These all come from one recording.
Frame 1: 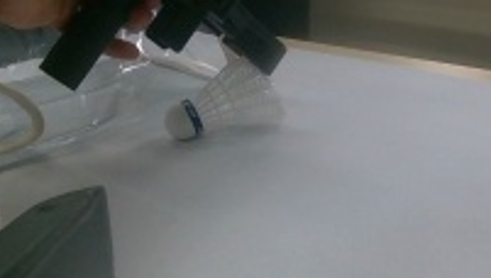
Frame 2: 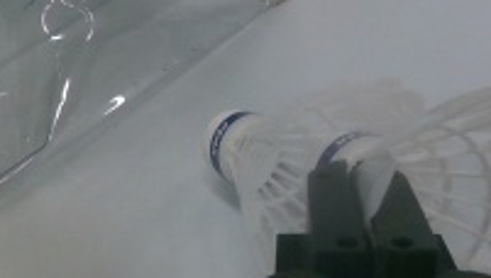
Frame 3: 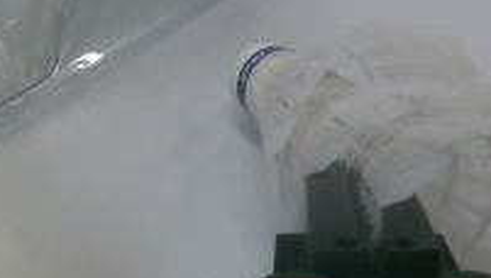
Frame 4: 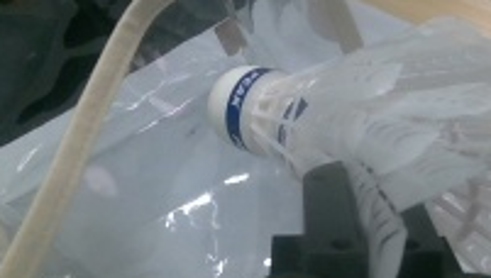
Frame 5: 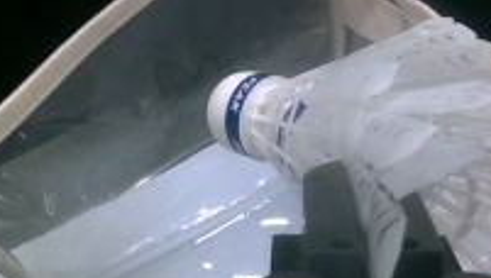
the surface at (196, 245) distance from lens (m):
0.391
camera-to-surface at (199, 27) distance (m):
0.292
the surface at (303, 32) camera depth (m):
0.322
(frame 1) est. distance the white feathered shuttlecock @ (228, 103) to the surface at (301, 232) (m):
0.151
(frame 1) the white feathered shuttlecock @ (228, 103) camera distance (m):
0.387
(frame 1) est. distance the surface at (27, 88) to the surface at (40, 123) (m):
0.167
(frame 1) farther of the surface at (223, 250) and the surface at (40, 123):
surface at (40, 123)
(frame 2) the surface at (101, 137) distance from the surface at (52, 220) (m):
0.045
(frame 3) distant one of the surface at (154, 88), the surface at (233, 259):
surface at (154, 88)
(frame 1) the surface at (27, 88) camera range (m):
0.522
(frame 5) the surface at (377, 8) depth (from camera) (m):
0.261
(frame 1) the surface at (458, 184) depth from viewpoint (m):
0.289
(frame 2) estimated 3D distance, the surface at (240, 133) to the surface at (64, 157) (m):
0.104
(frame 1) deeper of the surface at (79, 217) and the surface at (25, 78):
surface at (25, 78)
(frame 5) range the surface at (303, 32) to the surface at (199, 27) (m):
0.067
